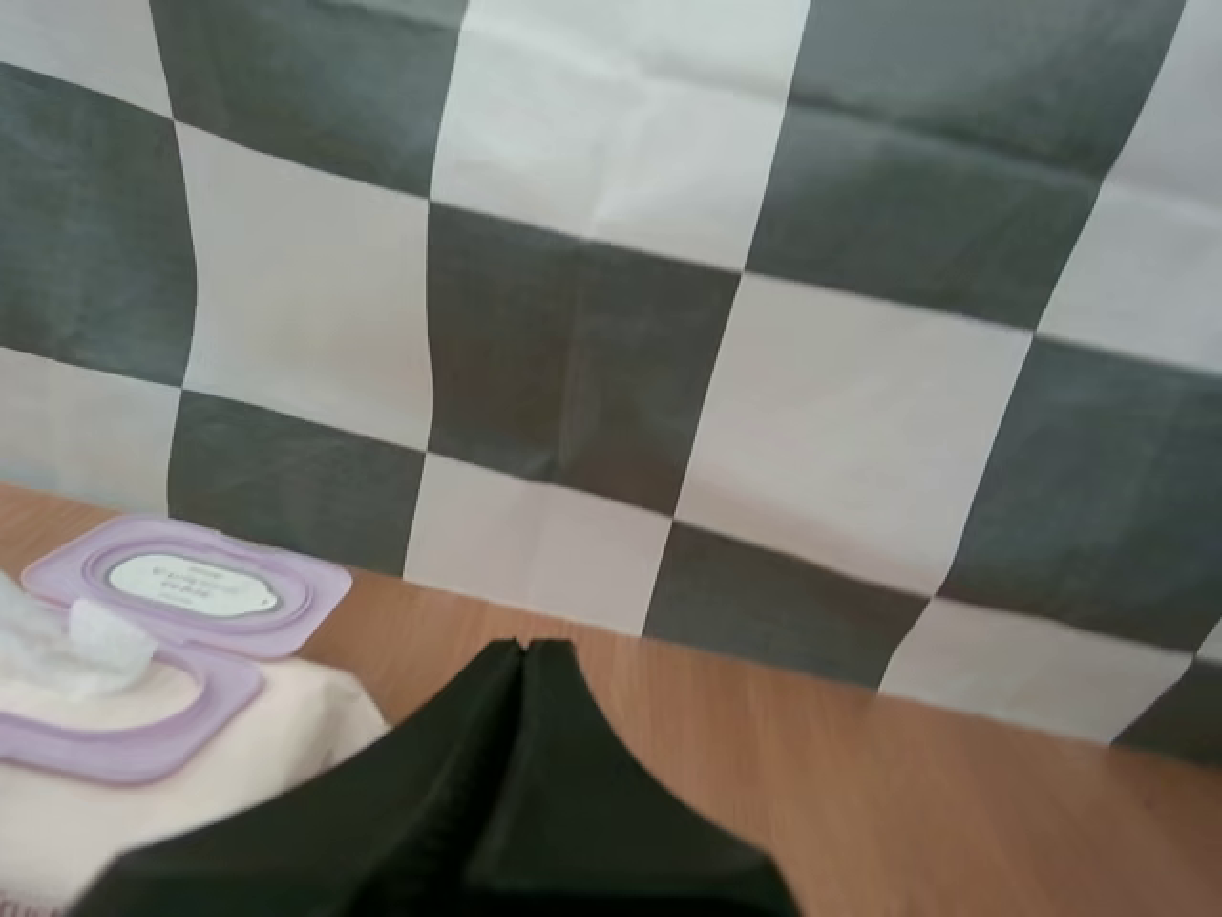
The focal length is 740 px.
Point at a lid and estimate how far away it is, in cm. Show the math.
Position in the image: (193, 583)
Opposite edges: (57, 548), (320, 622)
Size in pixels = sqrt((320 - 57)^2 + (622 - 548)^2) = 273 px
Physical size: about 11.2 cm
Depth = focal length * physical size / size in pixels = 740 * 11.2 / 273 = 30.4 cm
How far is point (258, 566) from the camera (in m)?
0.32
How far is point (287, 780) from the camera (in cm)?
22.5
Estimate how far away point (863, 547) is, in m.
0.43
